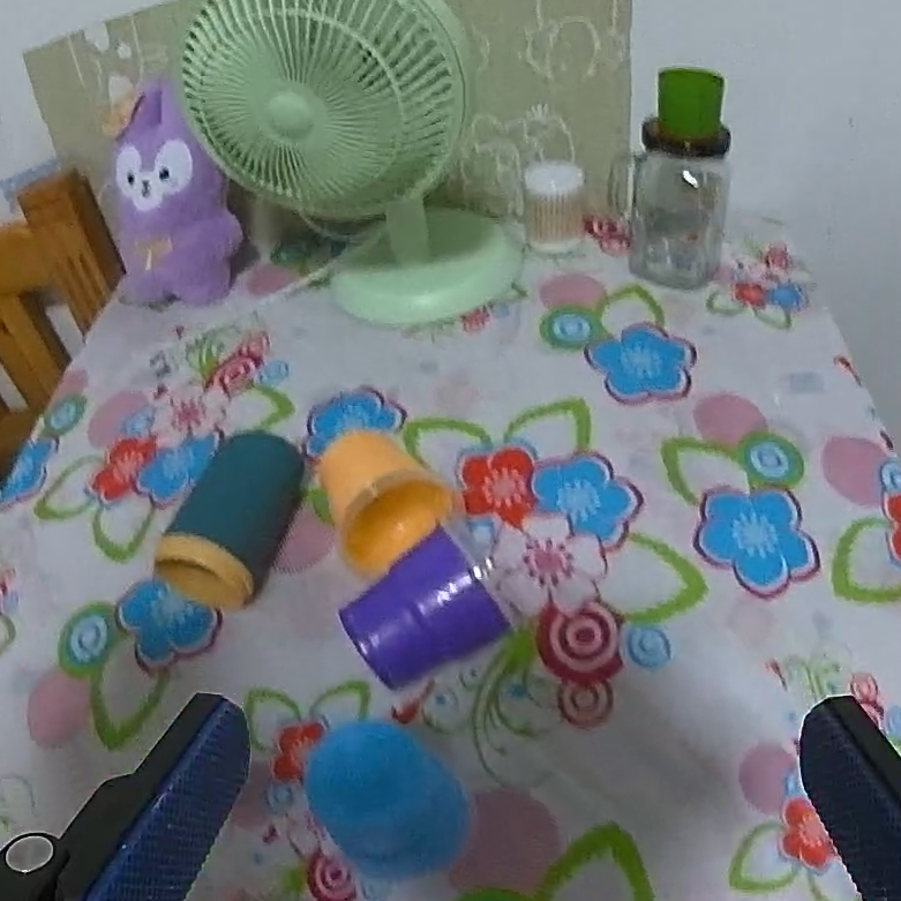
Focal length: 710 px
Q1. Suppose the purple cup at column 428, row 614 and the purple plush toy trade spots. Would the purple cup at column 428, row 614 then be the one farther left in the image? Answer in JSON.
A1. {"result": "yes"}

Q2. If you traced a finger across the picture starting from its left side, would it hit the orange cup at column 384, row 500 after the purple plush toy? Answer in JSON.
A2. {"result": "yes"}

Q3. A time-of-flight sensor at the camera times light round trips. Which gives the longer round trip: the purple cup at column 428, row 614 or the purple plush toy? Answer in JSON.
A3. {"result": "the purple plush toy"}

Q4. If the camera's near clipping plane were pushed steadily outward, which of the purple plush toy or the purple cup at column 428, row 614 would get clipped first? Answer in JSON.
A4. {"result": "the purple cup"}

